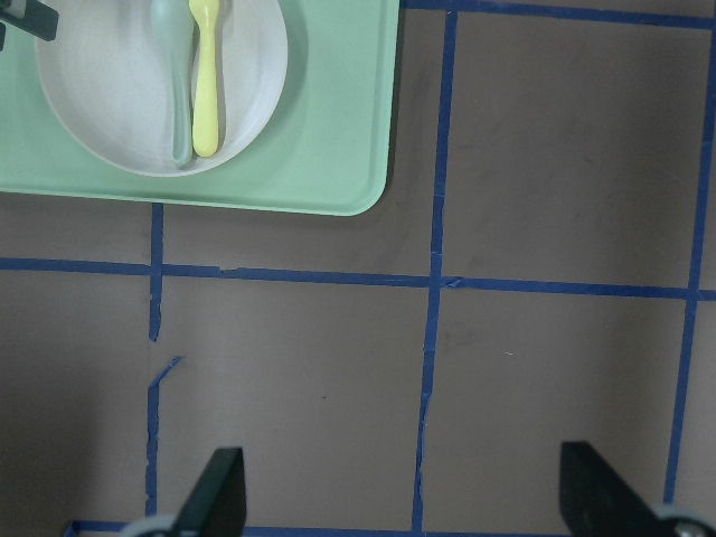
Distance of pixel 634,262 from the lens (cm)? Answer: Approximately 46.9 cm.
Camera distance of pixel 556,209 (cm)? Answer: Approximately 46.1 cm.
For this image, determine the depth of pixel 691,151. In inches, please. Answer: Approximately 18.1 in.
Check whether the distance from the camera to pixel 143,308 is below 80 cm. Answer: Yes.
